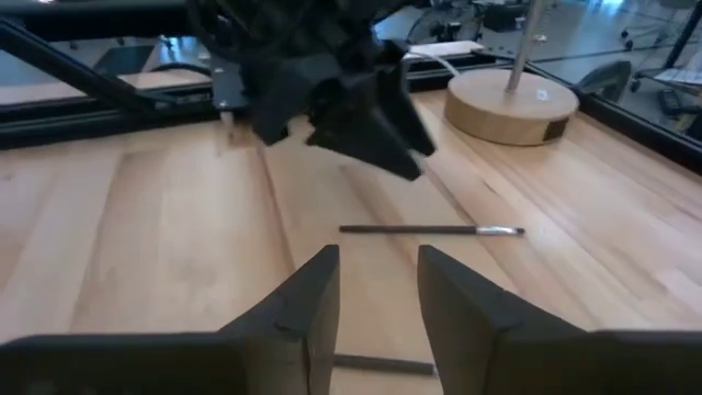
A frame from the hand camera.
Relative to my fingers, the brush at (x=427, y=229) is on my right.
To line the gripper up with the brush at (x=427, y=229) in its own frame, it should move 5.0 cm to the right and 6.3 cm down.
